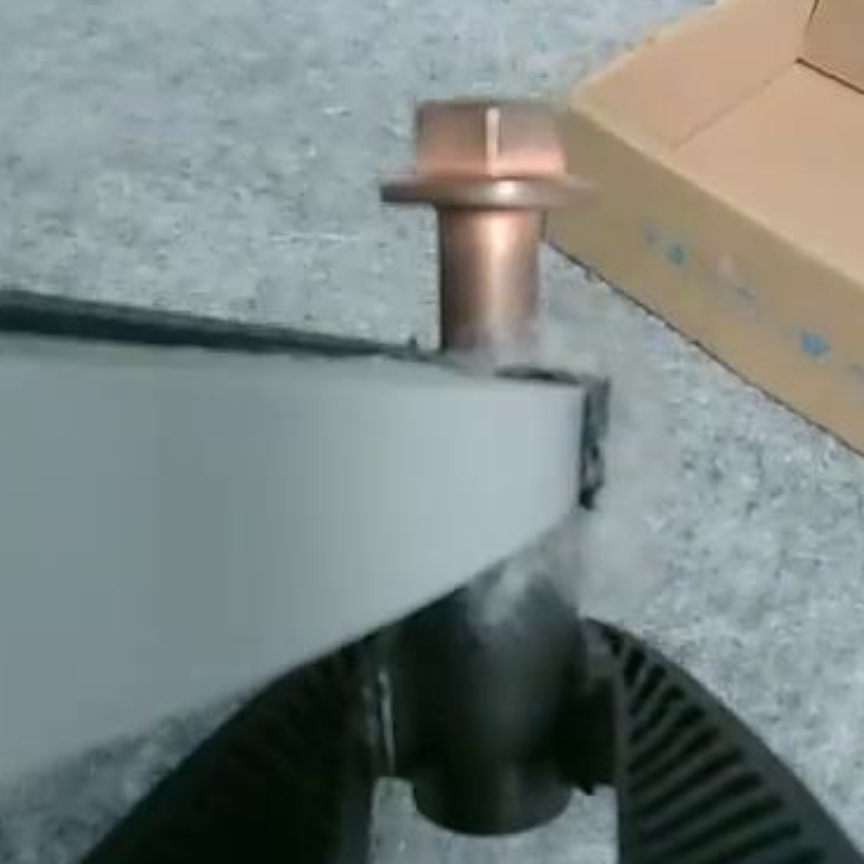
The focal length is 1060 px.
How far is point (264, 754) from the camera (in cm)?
9.7
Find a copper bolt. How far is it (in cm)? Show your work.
Location: (490, 161)
Edge pixels: (470, 348), (485, 99)
Size in the image = sqrt((485 - 470)**2 + (348 - 99)**2) = 249 px
Physical size ~ 2.2 cm
Depth = focal length * physical size / size in the image = 1060 * 2.2 / 249 = 9.4 cm
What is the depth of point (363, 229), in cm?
31.7
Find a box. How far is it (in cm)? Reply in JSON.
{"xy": [820, 161], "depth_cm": 36.2}
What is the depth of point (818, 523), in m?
0.271
